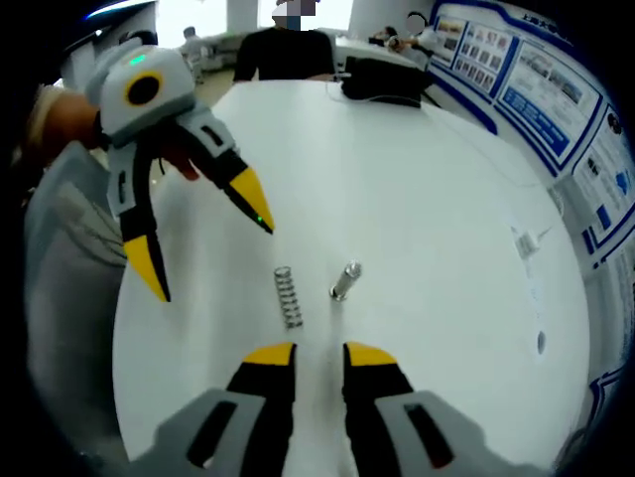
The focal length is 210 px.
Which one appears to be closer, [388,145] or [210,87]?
[388,145]

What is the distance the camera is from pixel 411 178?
0.273 m

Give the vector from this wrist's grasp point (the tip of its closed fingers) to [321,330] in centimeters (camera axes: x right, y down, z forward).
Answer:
(-0.3, 0.9, 4.0)

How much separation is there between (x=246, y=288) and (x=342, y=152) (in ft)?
0.742

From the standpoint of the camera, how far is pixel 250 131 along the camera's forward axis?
0.962ft

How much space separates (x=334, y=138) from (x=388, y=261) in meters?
0.213

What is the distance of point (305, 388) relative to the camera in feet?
0.459

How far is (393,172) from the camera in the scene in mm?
274

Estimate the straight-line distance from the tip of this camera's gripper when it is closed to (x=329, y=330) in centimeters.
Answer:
4.2

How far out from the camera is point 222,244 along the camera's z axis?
19.3 centimetres

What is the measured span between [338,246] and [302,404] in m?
0.150

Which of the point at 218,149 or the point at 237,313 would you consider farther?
the point at 237,313

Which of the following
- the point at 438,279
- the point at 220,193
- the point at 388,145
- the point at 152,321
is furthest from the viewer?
the point at 388,145

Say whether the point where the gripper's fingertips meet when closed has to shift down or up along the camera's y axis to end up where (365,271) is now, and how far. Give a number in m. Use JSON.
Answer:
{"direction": "up", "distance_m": 0.037}

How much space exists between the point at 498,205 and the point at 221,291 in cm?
45.8

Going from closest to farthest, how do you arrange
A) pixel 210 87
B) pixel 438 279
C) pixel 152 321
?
pixel 152 321 → pixel 438 279 → pixel 210 87

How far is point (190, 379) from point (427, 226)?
0.299 m

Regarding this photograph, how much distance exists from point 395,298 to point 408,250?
0.057m

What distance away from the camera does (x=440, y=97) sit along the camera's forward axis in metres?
2.340

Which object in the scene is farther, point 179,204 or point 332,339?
point 179,204

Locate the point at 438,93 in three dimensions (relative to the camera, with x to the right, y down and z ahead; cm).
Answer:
(192.6, -248.7, 235.4)

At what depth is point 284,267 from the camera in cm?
17.8

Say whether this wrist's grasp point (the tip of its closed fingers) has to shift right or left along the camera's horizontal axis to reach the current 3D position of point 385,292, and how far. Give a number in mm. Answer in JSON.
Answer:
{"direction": "right", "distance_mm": 57}

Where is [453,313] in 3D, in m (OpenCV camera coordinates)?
(0.141, 0.072, 0.181)

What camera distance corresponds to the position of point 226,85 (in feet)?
7.097

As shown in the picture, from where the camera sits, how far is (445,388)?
14.2 cm

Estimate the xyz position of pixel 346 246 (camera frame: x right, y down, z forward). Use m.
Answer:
(0.026, 0.002, 0.207)
